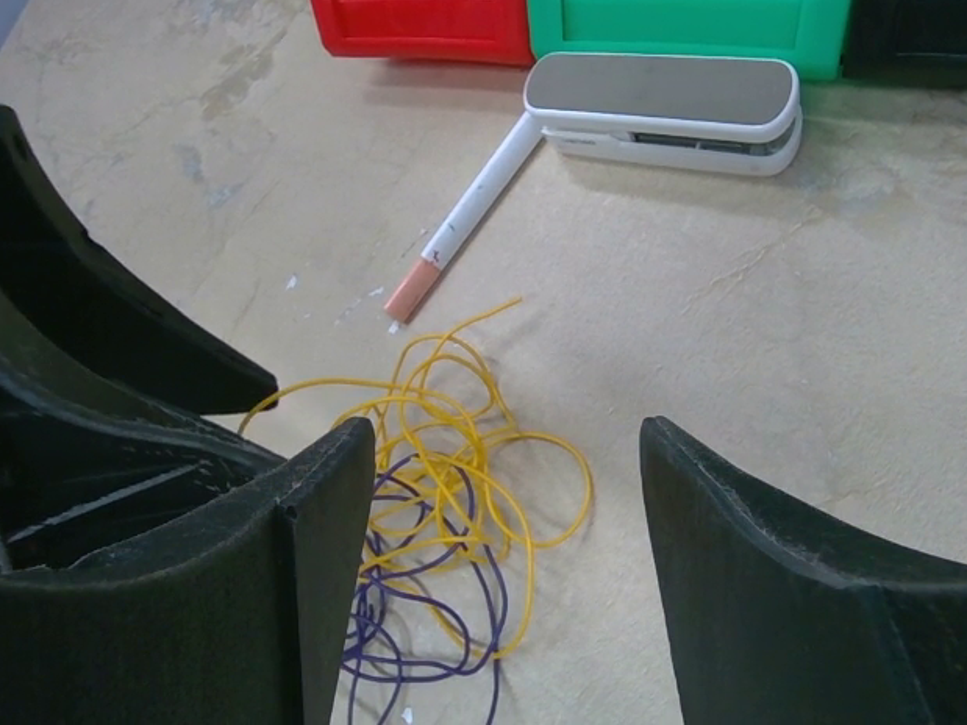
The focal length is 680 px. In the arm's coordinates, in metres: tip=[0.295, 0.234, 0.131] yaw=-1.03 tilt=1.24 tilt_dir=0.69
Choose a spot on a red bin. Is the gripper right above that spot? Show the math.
Red bin: pixel (452, 17)
Spot straight below the gripper: (639, 492)
Offset right in the picture ≈ -0.057 m
Offset up in the picture ≈ 0.204 m
Picture right, in the arm's axes = (cos(yaw), sin(yaw)) = (cos(-1.03), sin(-1.03)) = (0.515, -0.857)
Picture up, in the arm's axes = (-sin(yaw), cos(yaw)) = (0.857, 0.515)
Move = offset right × picture right + offset up × picture up = -0.057 × (0.515, -0.857) + 0.204 × (0.857, 0.515) = (0.145, 0.154) m
Goal = tip + move = (0.295, 0.234) + (0.145, 0.154) = (0.440, 0.388) m
Length of the move = √(0.145² + 0.154²) = 0.212 m
Lined up (within 0.02 m)? 0.212 ≥ 0.02, so no
